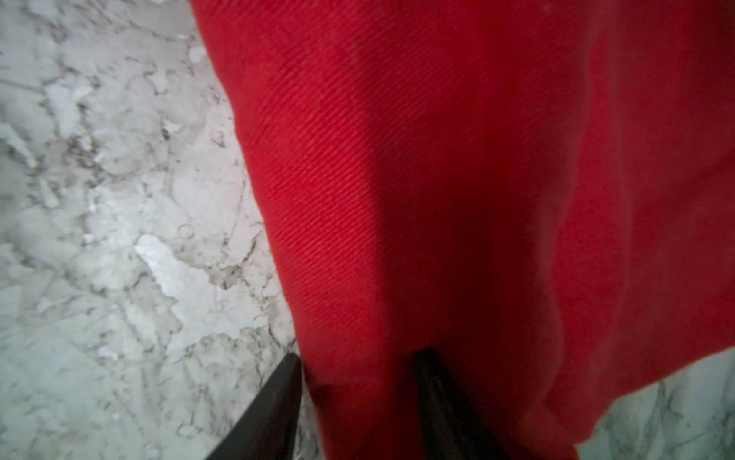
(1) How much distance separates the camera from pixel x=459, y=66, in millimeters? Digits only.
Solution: 67
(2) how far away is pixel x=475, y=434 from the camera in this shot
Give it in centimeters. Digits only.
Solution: 6.0
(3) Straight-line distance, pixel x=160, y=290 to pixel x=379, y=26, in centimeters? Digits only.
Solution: 10.0
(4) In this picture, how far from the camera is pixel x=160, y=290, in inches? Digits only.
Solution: 3.4
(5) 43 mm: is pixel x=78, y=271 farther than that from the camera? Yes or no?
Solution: Yes.
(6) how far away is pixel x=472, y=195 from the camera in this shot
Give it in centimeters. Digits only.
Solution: 7.6
